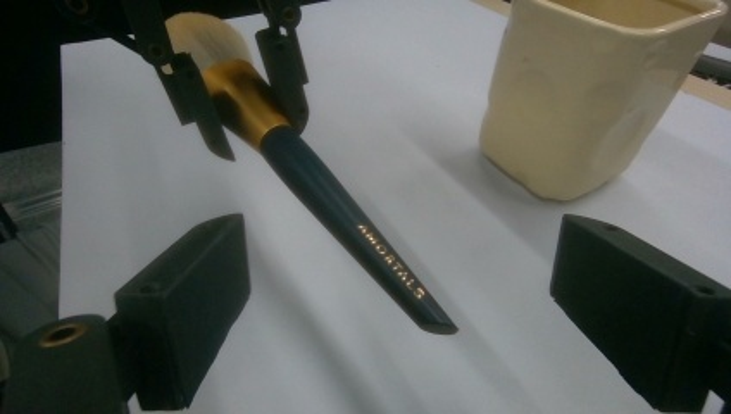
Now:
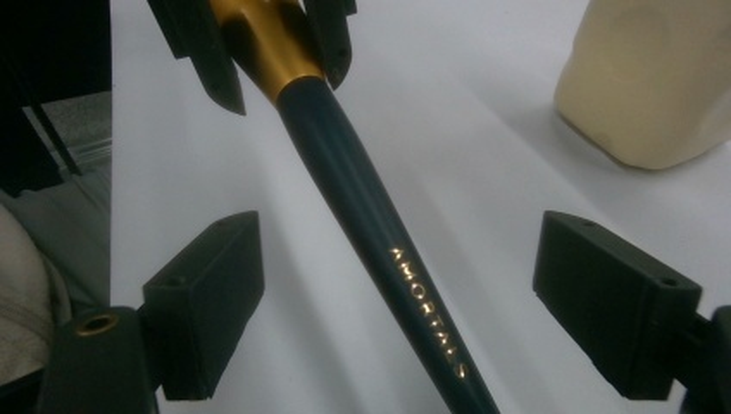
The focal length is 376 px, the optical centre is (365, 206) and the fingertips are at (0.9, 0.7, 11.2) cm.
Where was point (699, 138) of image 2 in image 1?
[596, 172]
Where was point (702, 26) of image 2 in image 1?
[579, 83]
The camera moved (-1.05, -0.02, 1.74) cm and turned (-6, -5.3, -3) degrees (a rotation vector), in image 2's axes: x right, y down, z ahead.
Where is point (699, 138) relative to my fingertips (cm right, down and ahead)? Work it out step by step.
Same point in image 1: (596, 172)
Lens distortion: small
With the camera's turn undone = (596, 172) rotated by (6, 5.3, 3) degrees = (653, 142)
Parallax in x = 653 - 699 = -46 px
Pixels from centre = 653 - 365 = 288 px
Depth = (focal length * move right - pixels from centre * move ahead) / parallax = (376 * (-1.05) - 288 * 1.74) / (-46) = (-394.8 - 501.12) / (-46) = -895.92 / (-46) = 19.5 cm
Right of the camera ~ 17.5 cm
Down from the camera ~ -3.6 cm
From the fingertips = (right, down, depth) - fingertips = (17.5, -3.6, 19.5) - (0.9, 0.7, 11.2) = (16.6, -4.3, 8.3) cm
Would closing now pinch that exact spot? no
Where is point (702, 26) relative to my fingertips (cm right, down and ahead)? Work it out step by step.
Same point in image 1: (579, 83)
Lens distortion: small
With the camera's turn undone = (579, 83) rotated by (6, 5.3, 3) degrees = (646, 42)
Parallax in x = 646 - 702 = -56 px
Pixels from centre = 646 - 365 = 281 px
Depth = (focal length * move right - pixels from centre * move ahead) / parallax = (376 * (-1.05) - 281 * 1.74) / (-56) = (-394.8 - 488.94) / (-56) = -883.74 / (-56) = 15.8 cm
Right of the camera = (x - centre x) * depth / focal length = (702 - 365) * 15.8 / 376 = 14.2 cm
Down from the camera = (y - centre y) * depth / focal length = (26 - 206) * 15.8 / 376 = -7.6 cm
From the fingertips = (right, down, depth) - fingertips = (14.2, -7.6, 15.8) - (0.9, 0.7, 11.2) = (13.3, -8.3, 4.6) cm
Would closing now pinch that exact spot? no
